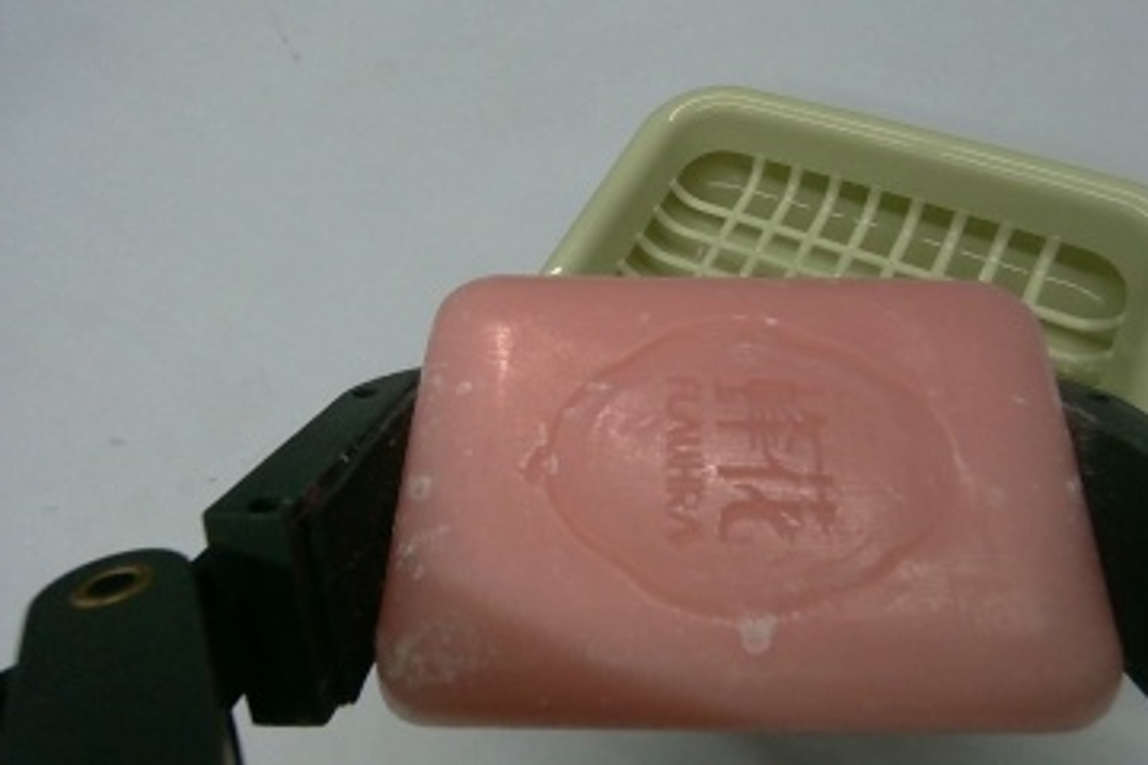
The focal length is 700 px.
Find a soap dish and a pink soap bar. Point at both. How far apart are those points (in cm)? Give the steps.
Soap dish: pixel (763, 183), depth ≈ 17.2 cm
Pink soap bar: pixel (744, 527), depth ≈ 6.9 cm
Gap across the image ≈ 6.6 cm
Depth gap = 17.2 − 6.9 = 10.3 cm
Straight-line distance = √(gap across the image² + depth gap²) = √(6.6² + 10.3²) = 12.2 cm
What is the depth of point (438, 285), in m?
0.197
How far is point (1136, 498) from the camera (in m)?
0.071
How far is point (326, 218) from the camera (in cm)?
21.7
